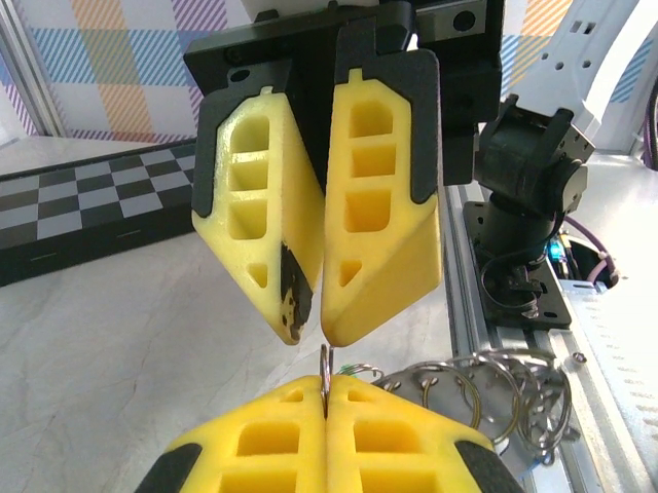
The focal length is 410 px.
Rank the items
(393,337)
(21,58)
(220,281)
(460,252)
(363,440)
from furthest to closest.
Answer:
(21,58), (460,252), (220,281), (393,337), (363,440)

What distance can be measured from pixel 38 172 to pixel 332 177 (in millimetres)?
546

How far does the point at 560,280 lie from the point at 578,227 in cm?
8.3

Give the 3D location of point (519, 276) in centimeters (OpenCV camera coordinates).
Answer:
(18.2, 2.7, 37.1)

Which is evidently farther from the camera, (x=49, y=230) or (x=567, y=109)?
(x=49, y=230)

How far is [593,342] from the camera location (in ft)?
1.077

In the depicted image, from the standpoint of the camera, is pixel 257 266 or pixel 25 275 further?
pixel 25 275

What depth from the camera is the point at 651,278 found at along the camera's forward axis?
393 mm

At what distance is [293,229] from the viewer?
10.5 centimetres

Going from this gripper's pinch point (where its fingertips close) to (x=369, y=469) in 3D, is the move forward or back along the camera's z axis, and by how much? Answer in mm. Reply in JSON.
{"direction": "back", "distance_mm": 34}

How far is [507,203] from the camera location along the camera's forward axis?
36.2 centimetres

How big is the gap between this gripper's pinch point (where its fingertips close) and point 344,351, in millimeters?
237

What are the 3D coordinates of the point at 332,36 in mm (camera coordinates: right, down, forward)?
(3, -59, 113)

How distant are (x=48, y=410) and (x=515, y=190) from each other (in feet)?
1.288

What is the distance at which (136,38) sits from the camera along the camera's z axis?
66.7cm

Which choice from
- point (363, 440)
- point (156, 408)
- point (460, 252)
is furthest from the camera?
point (460, 252)

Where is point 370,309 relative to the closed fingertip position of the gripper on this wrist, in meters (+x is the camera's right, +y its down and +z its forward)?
(0.010, -0.021, 0.000)

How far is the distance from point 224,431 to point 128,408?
0.862ft

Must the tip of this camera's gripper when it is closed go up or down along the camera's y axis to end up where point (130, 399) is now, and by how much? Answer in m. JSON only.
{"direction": "down", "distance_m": 0.075}

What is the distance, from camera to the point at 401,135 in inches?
3.67

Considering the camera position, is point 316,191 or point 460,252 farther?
point 460,252

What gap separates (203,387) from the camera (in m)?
0.298

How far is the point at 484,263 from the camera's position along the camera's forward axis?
39.3 cm

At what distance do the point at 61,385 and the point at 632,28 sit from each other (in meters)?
0.495

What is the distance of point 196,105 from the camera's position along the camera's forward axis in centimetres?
71.6

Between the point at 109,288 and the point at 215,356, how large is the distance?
0.146 meters

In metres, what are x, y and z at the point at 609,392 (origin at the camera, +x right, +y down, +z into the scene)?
(0.208, 0.106, 0.290)
